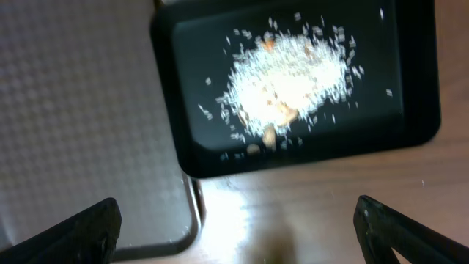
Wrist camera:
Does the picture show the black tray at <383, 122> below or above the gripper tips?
above
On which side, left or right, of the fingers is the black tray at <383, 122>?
right
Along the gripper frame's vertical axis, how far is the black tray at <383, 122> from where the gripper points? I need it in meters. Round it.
down 0.03 m
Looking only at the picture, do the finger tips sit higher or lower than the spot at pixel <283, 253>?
higher
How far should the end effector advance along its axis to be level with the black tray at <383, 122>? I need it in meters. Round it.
around 0.18 m
